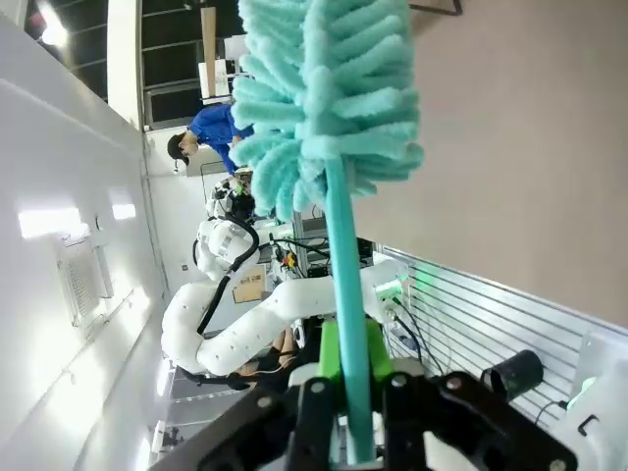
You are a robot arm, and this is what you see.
Say the depth of point column 25, row 370. I need it in metres.
Answer: Approx. 1.57 m.
Say the depth of point column 288, row 102. I need it in metres.
Answer: Approx. 0.13 m.
Say the depth of point column 29, row 261. I need it in metres.
Answer: Approx. 1.90 m.
Say the depth of point column 467, row 105. I need it in metres.
Answer: Approx. 0.44 m.
Say the depth of point column 82, row 46. I need it in metres.
Answer: Approx. 4.49 m.
Say the depth of point column 113, row 128. I need it in metres.
Answer: Approx. 4.02 m.
